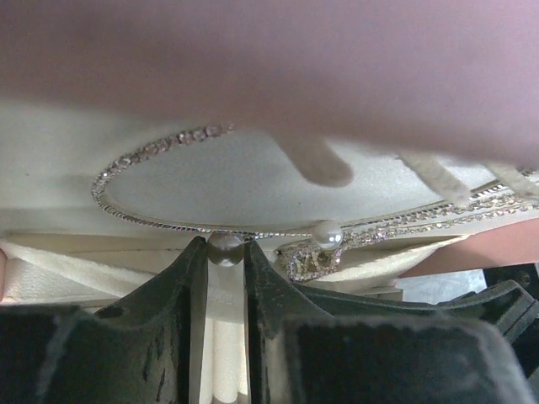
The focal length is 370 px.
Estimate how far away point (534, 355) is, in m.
0.147
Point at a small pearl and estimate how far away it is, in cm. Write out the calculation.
Position in the image: (326, 231)
Edge pixels: (312, 235), (342, 235)
Size in the image = 342 − 312 = 30 px
Physical size ≈ 1.4 cm
Distance from the camera = focal length × physical size / size in the image = 370 × 1.4 / 30 = 17.3 cm
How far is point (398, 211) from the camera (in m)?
0.148
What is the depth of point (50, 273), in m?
0.146
